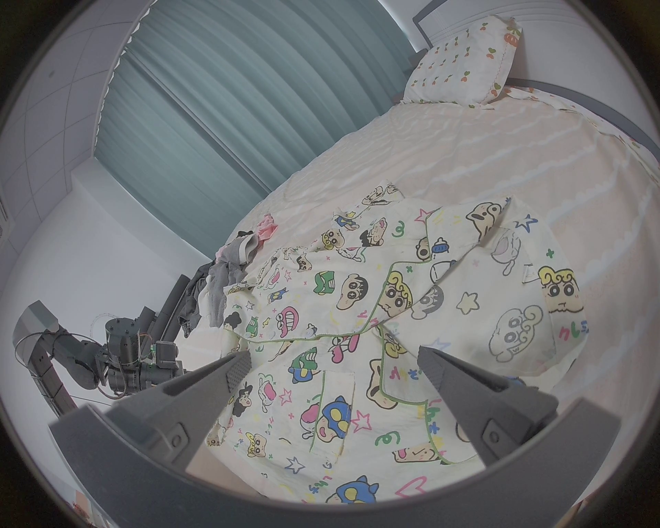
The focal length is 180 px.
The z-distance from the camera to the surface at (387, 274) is 0.19 m.
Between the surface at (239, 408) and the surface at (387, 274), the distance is 0.31 m.
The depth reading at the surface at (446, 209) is 0.18 m.
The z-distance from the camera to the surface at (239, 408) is 0.22 m.
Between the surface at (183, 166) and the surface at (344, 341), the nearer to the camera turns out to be the surface at (344, 341).
